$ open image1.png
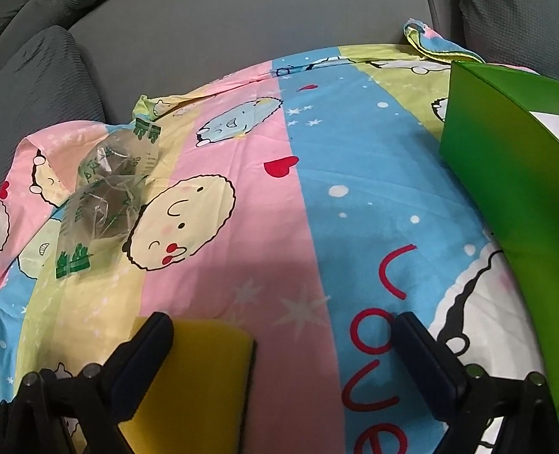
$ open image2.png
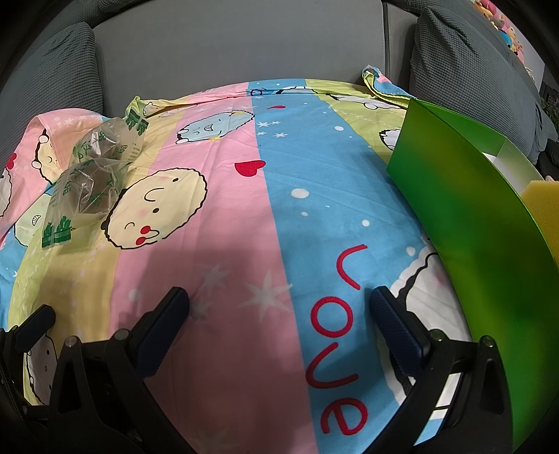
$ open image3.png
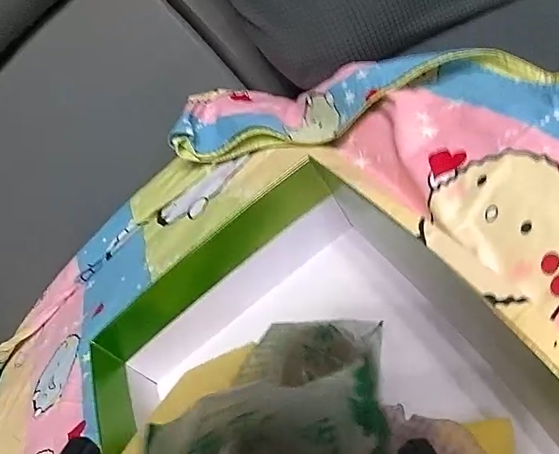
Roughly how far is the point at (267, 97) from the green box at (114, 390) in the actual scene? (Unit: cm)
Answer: 45.0 cm
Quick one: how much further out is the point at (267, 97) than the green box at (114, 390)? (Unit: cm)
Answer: 33.5 cm
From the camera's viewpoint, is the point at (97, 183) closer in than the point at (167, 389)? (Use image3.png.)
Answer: no
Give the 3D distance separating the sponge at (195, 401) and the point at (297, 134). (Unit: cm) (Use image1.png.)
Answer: 21.0 cm
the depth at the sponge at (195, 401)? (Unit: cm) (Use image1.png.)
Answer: 8.8 cm
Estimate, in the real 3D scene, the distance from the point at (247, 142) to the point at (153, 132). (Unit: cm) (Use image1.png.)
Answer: 11.0 cm
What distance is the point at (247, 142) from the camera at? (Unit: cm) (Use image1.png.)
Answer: 23.6 cm
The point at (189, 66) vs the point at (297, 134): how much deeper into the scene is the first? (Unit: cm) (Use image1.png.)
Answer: 19.7 cm
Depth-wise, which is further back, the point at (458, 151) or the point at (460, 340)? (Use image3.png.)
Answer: the point at (458, 151)
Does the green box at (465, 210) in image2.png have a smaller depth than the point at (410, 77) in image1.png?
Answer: yes
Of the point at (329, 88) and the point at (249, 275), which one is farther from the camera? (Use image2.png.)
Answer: the point at (329, 88)
